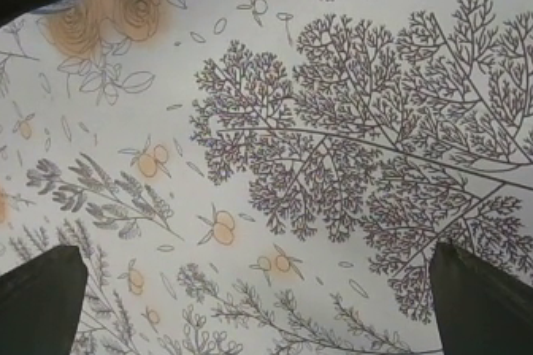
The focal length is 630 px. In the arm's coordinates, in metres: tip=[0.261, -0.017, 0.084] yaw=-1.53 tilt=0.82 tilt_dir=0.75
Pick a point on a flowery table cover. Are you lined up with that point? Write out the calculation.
Flowery table cover: at (460, 16)
Going straight down, the gripper lands at: (389, 184)
Error right in the image ~ 0.020 m
Error up in the image ~ 0.054 m
Image right, in the arm's axes = (cos(yaw), sin(yaw)) = (cos(-1.53), sin(-1.53)) = (0.041, -0.999)
Image up, in the arm's axes = (-sin(yaw), cos(yaw)) = (0.999, 0.041)
Move = error right * image right + error up * image up = 0.020 * (0.041, -0.999) + 0.054 * (0.999, 0.041) = (0.055, -0.018) m
New position = tip + move = (0.261, -0.017) + (0.055, -0.018) = (0.316, -0.035) m
Length of the move = sqrt(0.055**2 + (-0.018)**2) = 0.058 m
Lined up (within 0.02 m)? 0.058 >= 0.02, so no
